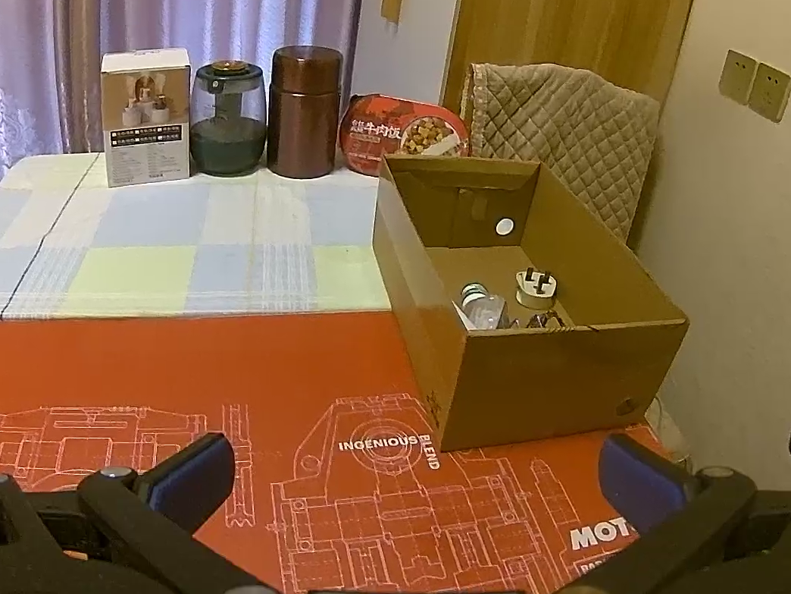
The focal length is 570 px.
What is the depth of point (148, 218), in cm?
70.9
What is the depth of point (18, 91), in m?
1.36
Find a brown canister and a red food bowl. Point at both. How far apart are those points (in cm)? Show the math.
Brown canister: pixel (304, 113), depth ≈ 81.6 cm
Red food bowl: pixel (404, 132), depth ≈ 87.4 cm
Offset in the image plane ≈ 15.2 cm
Depth offset = 87.4 - 81.6 = 5.8 cm
Straight-line distance = √(offset in the image plane² + depth offset²) = √(15.2² + 5.8²) = 16.3 cm
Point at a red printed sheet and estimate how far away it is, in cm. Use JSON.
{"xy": [128, 380], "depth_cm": 48.3}
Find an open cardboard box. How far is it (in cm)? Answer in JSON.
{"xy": [552, 376], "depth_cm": 45.1}
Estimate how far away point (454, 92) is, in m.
0.97
